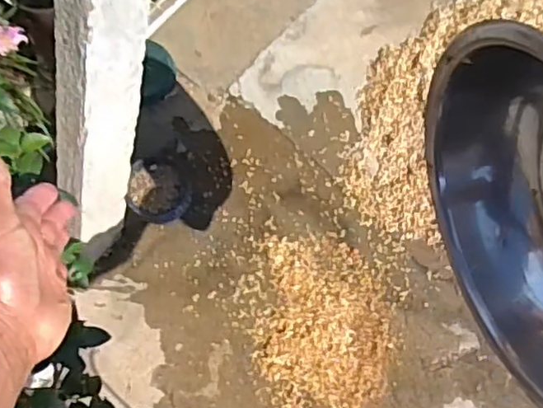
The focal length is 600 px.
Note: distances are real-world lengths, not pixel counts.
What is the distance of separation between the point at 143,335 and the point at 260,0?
70.7 cm

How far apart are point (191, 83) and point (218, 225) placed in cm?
29.0

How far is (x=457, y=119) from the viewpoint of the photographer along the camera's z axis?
1.927ft

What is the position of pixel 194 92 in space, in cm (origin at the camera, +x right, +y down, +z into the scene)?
(-14.5, -21.2, 123.7)

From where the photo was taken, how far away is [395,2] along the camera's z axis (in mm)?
1263

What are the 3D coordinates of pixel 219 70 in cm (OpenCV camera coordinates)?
(-9.7, -26.0, 125.7)

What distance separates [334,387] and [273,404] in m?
0.112

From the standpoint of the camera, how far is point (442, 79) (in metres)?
0.529

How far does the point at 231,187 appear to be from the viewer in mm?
1187

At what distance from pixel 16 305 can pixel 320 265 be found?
2.646ft

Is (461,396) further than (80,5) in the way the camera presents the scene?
Yes

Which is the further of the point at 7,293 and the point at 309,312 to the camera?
the point at 309,312

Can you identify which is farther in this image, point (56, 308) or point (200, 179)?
point (200, 179)

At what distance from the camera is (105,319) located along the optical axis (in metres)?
1.133

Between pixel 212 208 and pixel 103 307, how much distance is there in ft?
0.888

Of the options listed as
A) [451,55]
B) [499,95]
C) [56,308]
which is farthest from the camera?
[499,95]

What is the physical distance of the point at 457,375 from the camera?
1.029 meters

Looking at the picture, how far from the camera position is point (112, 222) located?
1088 mm

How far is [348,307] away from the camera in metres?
1.083

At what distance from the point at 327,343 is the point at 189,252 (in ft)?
1.011

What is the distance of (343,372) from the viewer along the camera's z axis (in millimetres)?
1049

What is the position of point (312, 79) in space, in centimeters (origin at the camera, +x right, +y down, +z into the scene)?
(8.6, -24.1, 122.2)

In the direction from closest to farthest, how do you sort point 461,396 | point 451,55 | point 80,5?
1. point 451,55
2. point 80,5
3. point 461,396
